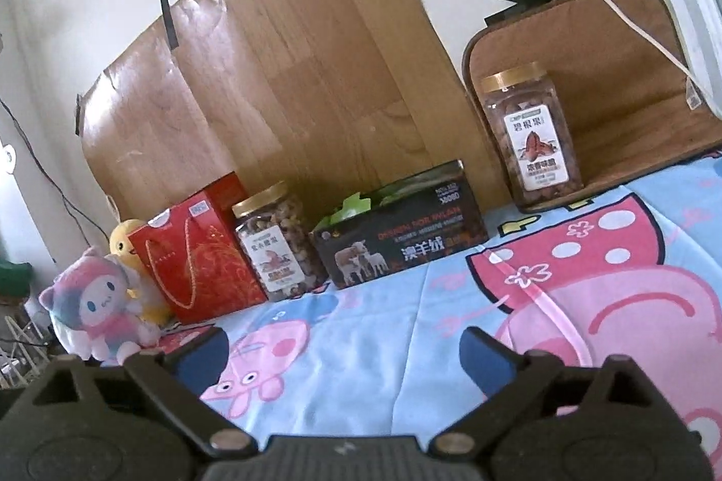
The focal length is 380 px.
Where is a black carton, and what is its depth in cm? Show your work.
Pixel: (421, 219)
Edge pixels: (319, 256), (474, 199)
Size in the image = √((474 − 319)² + (256 − 199)²) = 165 px
Actual size ≈ 19.7 cm
Depth = focal length × actual size / size in the image = 380 × 19.7 / 165 = 45.4 cm
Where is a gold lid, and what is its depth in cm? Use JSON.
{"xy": [531, 72], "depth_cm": 37.2}
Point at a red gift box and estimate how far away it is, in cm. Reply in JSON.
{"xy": [187, 248], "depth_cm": 56.1}
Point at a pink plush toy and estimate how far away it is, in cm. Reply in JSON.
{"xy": [96, 322], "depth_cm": 51.0}
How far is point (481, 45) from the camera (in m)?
0.452
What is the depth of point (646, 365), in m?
0.156
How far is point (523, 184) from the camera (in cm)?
42.4
